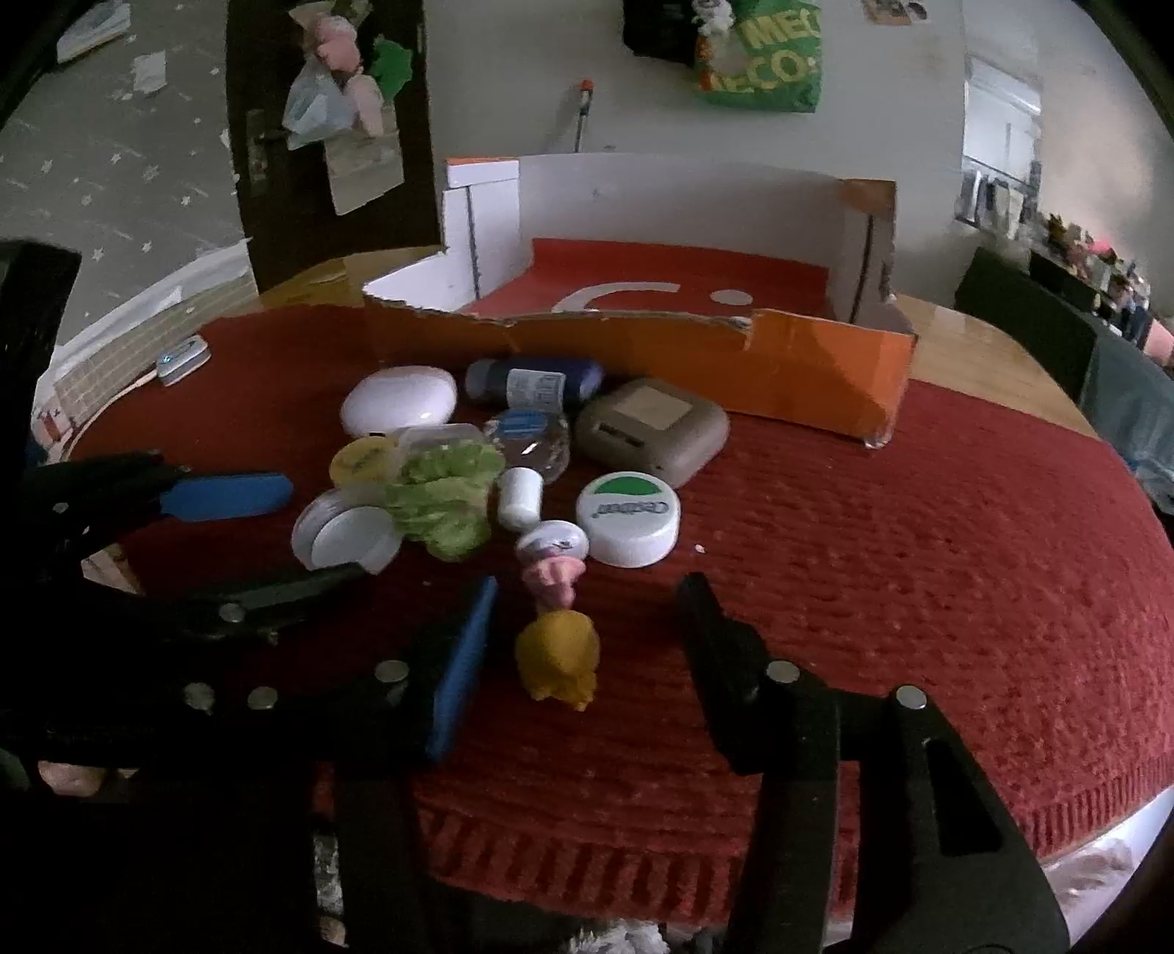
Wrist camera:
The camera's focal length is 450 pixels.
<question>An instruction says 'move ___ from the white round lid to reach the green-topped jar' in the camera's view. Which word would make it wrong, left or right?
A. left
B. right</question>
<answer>A</answer>
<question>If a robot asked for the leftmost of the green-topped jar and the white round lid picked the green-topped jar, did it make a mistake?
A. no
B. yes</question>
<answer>B</answer>
